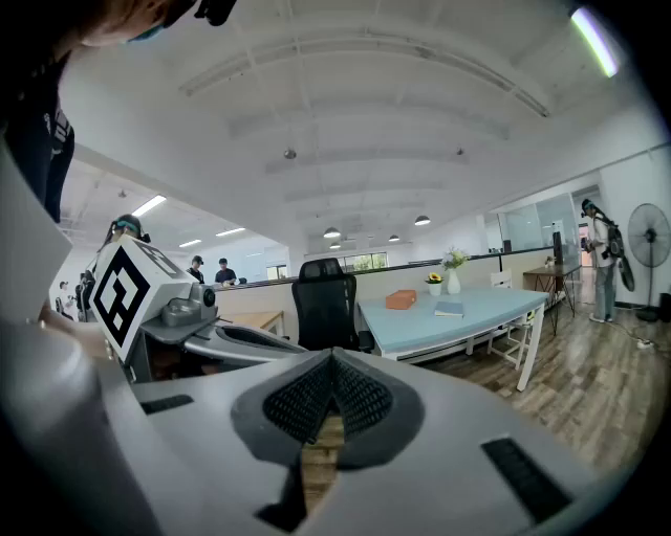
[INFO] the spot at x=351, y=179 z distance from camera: 393.5 centimeters
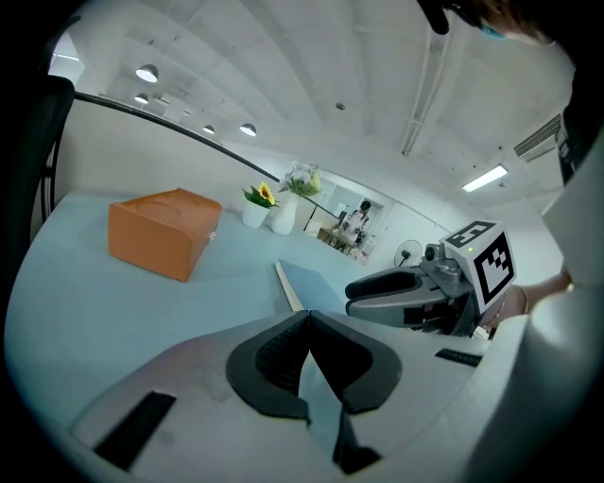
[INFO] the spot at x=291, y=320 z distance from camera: 8.8 centimeters
